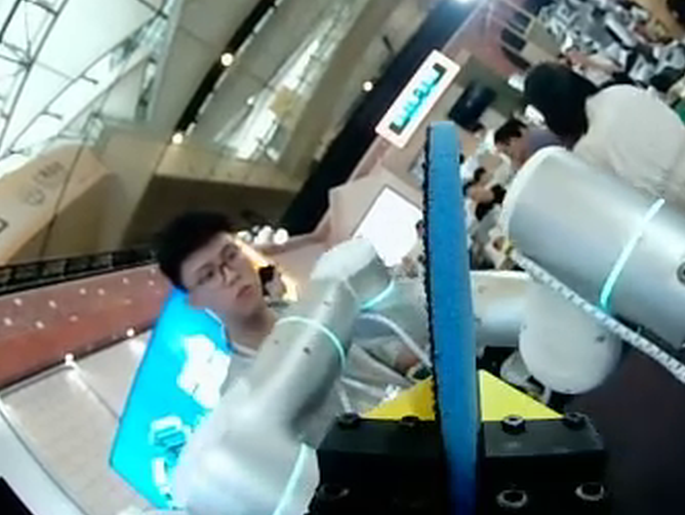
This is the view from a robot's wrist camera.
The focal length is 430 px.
Operator: When you look at this photo, can you tell me which of the two, the spot at pixel (193, 249) or the spot at pixel (372, 64), is positioned farther away from the camera that took it?
[A] the spot at pixel (193, 249) [B] the spot at pixel (372, 64)
Robot: B
Operator: Which would the camera see as farther away: the spot at pixel (195, 191) or the spot at pixel (210, 224)?
[A] the spot at pixel (195, 191) [B] the spot at pixel (210, 224)
Robot: A
Operator: How far is the spot at pixel (435, 97) from me, looking through this camera?
[A] 11.92 m [B] 21.98 m [C] 6.47 m
Robot: C
Operator: Depth of the spot at pixel (197, 44) minus depth of the spot at pixel (165, 466)?
[A] 1.22 m [B] 3.35 m [C] 1.71 m [D] 2.39 m
Robot: B
Operator: What's the length of the vector from the spot at pixel (193, 249) to the spot at pixel (197, 44)?
[A] 5.01 m [B] 1.84 m [C] 3.04 m
Robot: A
Operator: distance from the spot at pixel (372, 64) to the spot at pixel (210, 224)?
[A] 21.08 m [B] 14.29 m [C] 6.57 m [D] 9.69 m
Robot: C
